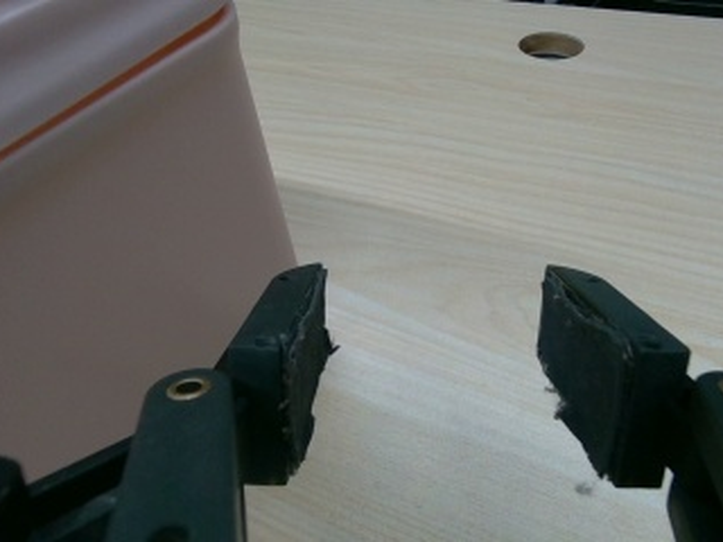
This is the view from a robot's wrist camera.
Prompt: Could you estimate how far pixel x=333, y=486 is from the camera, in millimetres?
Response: 169 mm

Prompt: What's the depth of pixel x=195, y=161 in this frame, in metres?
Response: 0.132 m

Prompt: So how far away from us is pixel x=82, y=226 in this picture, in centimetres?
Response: 11.0 cm

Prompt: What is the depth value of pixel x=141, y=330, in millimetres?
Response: 134 mm

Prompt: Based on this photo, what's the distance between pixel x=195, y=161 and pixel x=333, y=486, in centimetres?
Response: 11.5 cm

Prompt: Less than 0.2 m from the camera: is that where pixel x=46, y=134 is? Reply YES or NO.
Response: YES

